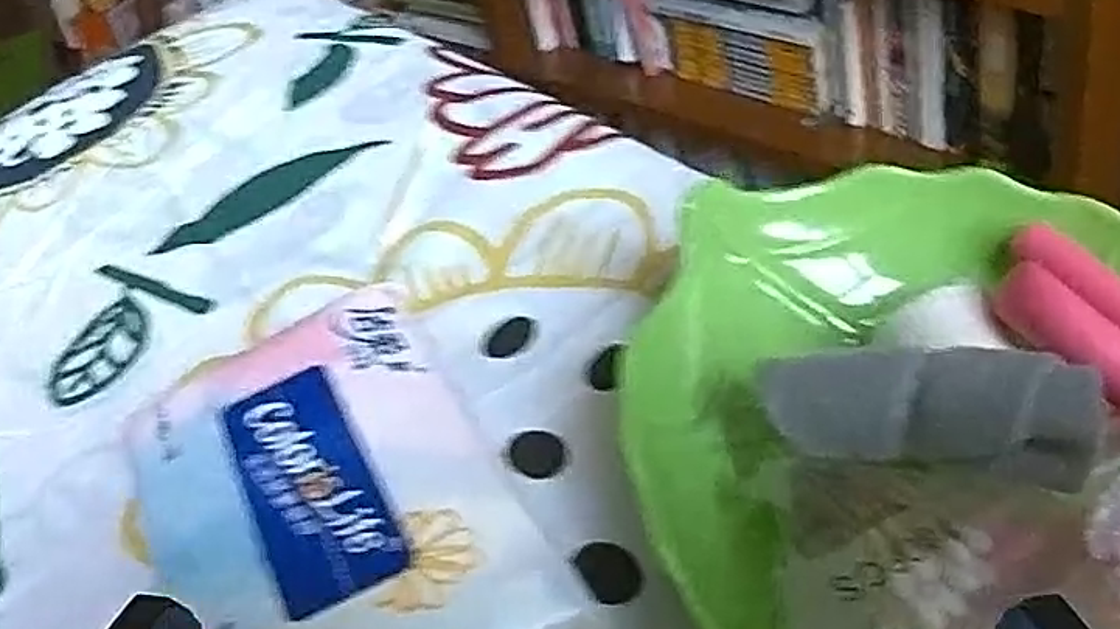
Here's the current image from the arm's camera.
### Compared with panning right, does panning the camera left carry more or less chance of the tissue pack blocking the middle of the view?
more

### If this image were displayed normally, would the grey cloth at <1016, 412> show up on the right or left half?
right

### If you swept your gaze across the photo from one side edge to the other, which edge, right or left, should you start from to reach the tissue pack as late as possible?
right

